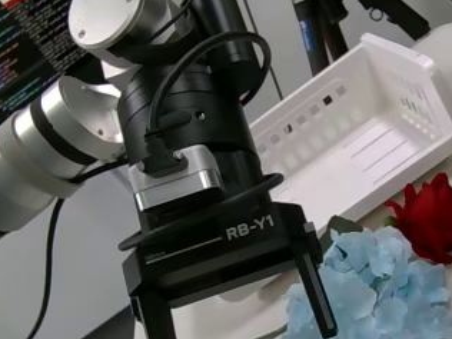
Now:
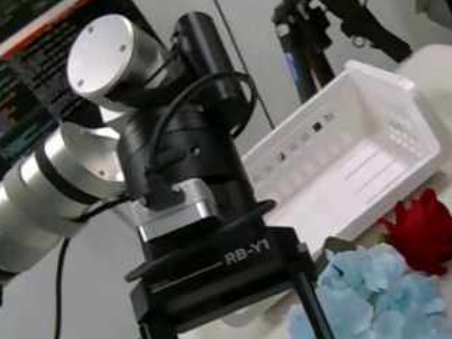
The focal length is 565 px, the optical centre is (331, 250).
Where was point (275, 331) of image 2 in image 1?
[272, 309]
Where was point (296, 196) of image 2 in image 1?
[301, 171]
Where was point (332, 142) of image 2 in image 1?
[342, 117]
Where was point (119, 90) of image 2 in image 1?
[123, 44]
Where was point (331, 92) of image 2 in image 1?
[344, 65]
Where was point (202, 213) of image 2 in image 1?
[204, 183]
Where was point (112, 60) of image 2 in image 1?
[117, 11]
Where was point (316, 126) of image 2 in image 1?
[327, 100]
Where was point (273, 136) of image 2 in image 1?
[282, 107]
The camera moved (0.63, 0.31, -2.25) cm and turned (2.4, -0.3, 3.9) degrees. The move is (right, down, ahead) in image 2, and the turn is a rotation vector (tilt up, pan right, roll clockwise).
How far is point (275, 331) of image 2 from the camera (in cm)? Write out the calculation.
In image 1: (272, 309)
Lens distortion: small
Corrected for the turn = (272, 309) rotated by (-2.4, 0.3, -3.9) degrees = (280, 337)
Shift in y = 337 − 331 = 6 px, too small to triangulate
Depth ≈ 69.7 cm
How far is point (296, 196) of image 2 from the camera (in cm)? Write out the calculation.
In image 1: (301, 171)
Lens distortion: small
Corrected for the turn = (301, 171) rotated by (-2.4, 0.3, -3.9) degrees = (300, 197)
Shift in x = 300 − 296 = 4 px, too small to triangulate
Depth ≈ 91.6 cm
